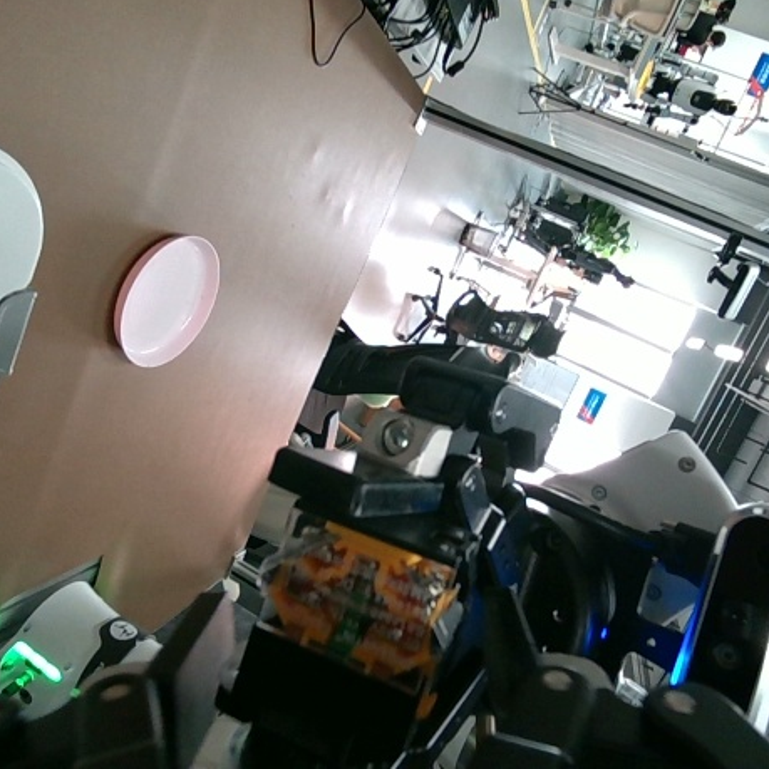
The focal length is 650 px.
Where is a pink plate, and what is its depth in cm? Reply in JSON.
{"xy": [166, 299], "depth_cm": 85.6}
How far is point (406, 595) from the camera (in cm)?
14.6
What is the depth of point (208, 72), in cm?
74.8
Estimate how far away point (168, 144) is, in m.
0.742
